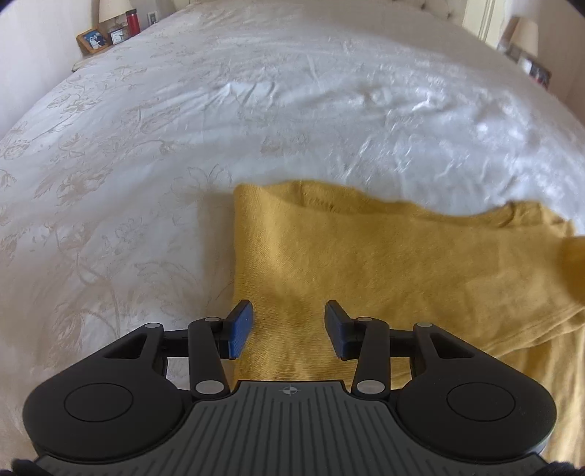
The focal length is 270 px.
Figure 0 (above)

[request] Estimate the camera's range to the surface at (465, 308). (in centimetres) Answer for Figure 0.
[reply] 16.6
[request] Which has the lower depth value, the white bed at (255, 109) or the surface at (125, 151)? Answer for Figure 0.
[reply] surface at (125, 151)
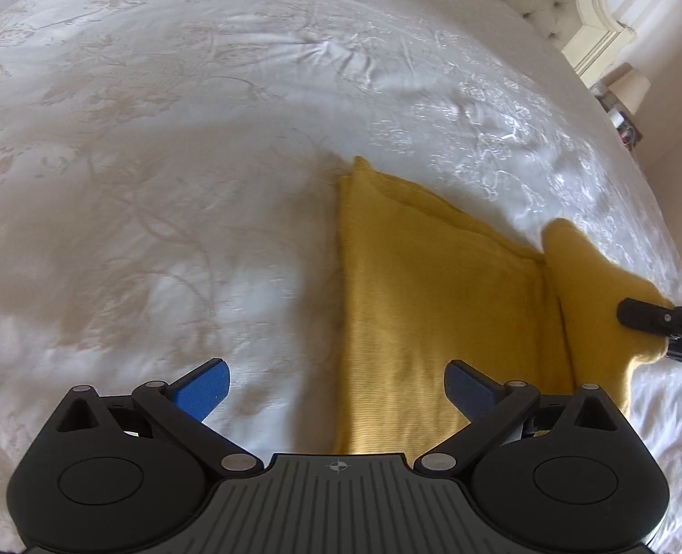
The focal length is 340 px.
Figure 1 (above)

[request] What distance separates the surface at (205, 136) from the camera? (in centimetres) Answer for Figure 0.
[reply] 26.7
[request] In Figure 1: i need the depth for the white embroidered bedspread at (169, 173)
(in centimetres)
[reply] 19.5
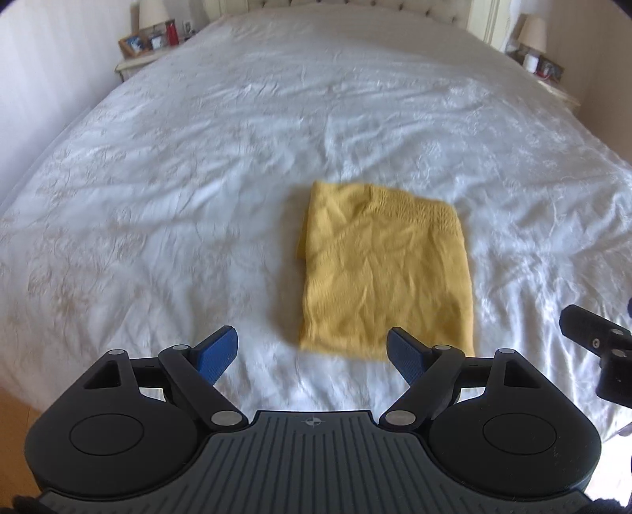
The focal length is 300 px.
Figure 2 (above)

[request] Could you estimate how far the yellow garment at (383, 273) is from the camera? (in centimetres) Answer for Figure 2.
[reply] 32.0
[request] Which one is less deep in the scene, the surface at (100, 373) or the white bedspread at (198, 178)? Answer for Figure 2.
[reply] surface at (100, 373)
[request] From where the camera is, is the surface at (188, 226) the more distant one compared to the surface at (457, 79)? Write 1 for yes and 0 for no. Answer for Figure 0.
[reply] 0
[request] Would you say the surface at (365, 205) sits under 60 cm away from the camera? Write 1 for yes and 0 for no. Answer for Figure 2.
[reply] 1
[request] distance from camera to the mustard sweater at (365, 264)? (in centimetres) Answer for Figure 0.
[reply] 18.5
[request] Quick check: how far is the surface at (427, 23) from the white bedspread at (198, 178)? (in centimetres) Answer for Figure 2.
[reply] 146.5
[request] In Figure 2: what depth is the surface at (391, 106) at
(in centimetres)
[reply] 56.8
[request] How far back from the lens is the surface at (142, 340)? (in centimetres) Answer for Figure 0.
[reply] 8.4
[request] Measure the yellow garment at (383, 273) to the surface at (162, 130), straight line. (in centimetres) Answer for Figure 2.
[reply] 55.0
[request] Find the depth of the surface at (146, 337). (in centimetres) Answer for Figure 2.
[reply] 28.7
